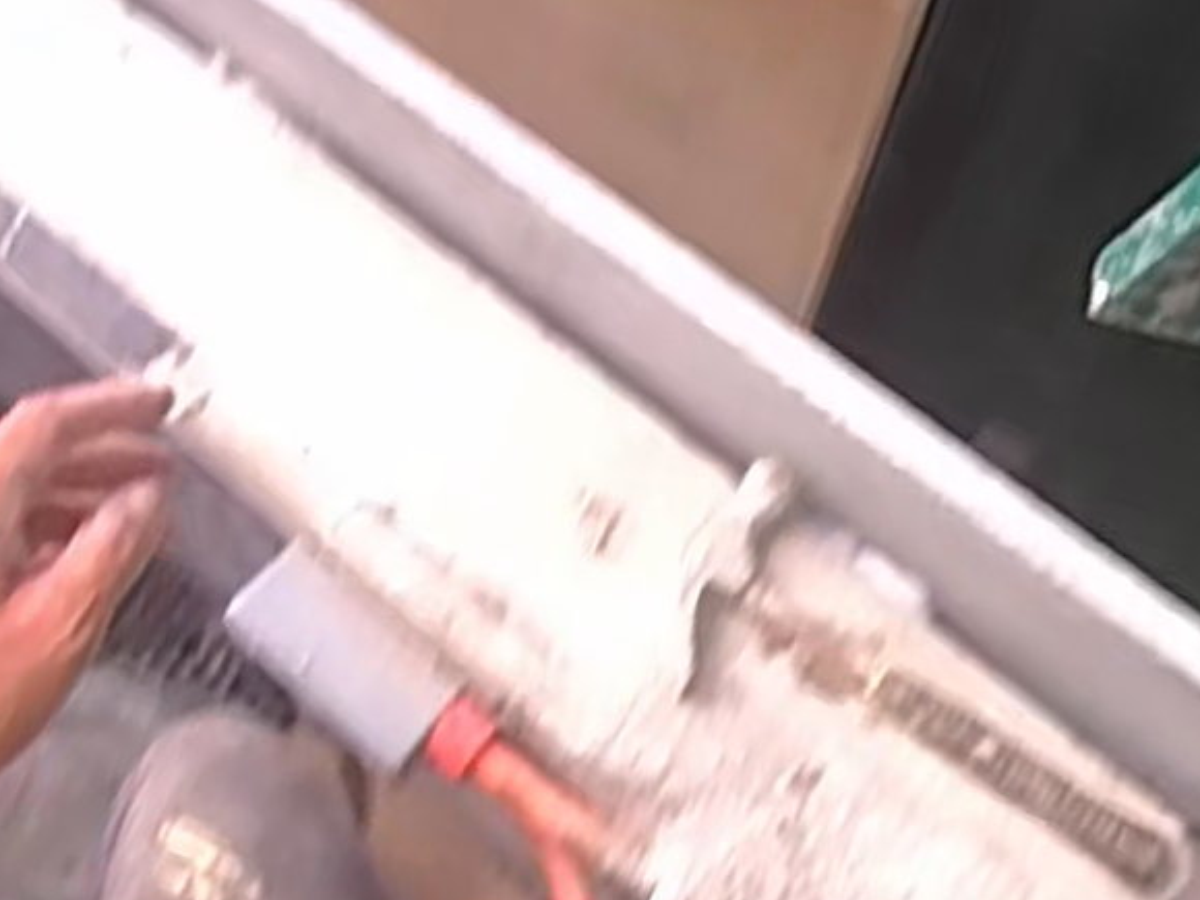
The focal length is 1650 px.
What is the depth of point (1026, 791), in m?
0.69
